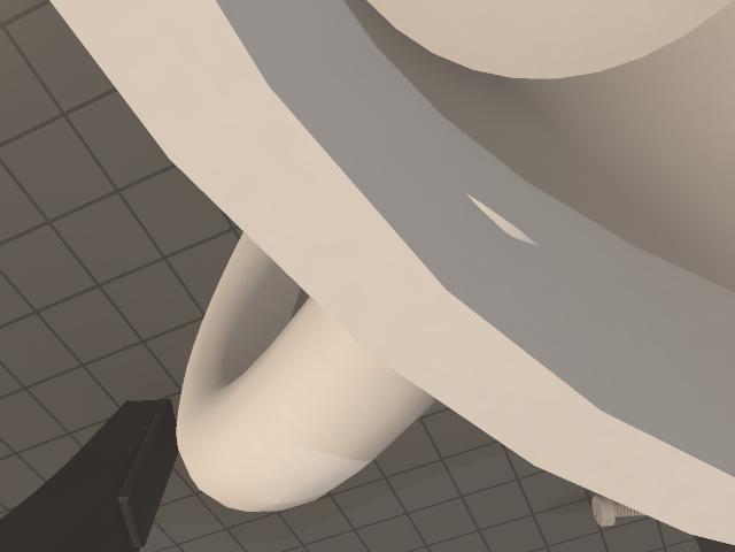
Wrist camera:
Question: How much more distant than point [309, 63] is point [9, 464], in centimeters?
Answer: approx. 12.2cm

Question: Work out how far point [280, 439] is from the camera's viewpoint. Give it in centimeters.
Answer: approx. 3.4cm

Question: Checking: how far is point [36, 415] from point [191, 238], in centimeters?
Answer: approx. 6.1cm

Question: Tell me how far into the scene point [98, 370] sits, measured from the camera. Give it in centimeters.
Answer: approx. 12.8cm

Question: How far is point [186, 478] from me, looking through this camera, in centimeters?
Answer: approx. 14.6cm

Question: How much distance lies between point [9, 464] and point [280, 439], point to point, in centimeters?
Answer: approx. 13.9cm

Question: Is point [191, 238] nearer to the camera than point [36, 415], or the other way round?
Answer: point [191, 238]

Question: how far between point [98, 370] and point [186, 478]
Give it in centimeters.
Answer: approx. 3.7cm

